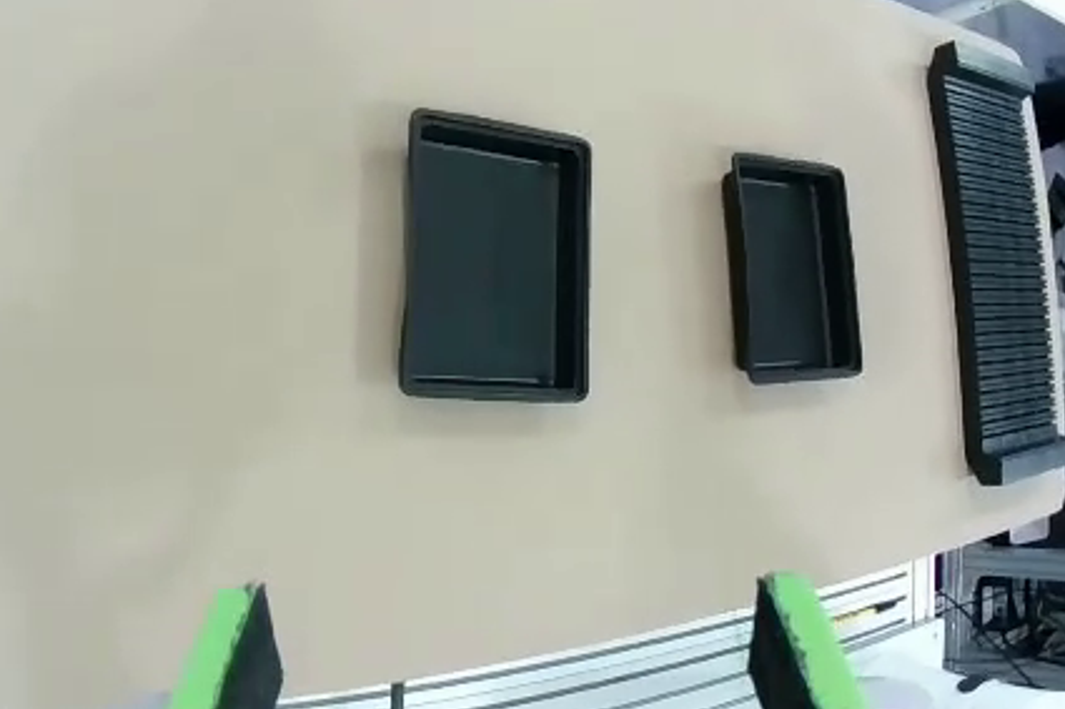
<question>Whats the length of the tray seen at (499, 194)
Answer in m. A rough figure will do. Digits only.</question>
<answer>0.19</answer>
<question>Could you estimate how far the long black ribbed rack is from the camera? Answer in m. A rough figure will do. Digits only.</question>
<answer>0.92</answer>
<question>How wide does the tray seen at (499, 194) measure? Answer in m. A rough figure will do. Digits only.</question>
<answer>0.13</answer>
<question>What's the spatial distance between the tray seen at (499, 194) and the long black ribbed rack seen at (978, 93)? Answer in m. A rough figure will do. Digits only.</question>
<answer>0.64</answer>
